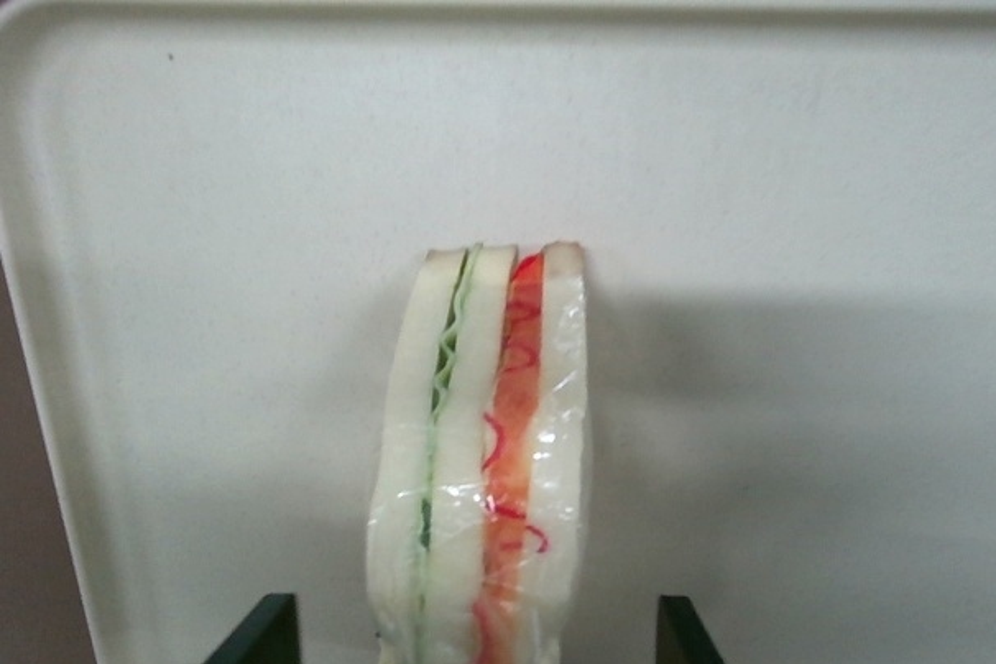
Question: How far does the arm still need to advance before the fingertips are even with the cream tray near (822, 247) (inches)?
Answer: Approx. 1.3 in.

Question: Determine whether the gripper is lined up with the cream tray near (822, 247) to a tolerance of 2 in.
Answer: Nope

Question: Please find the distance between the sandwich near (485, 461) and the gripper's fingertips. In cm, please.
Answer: About 4.9 cm.

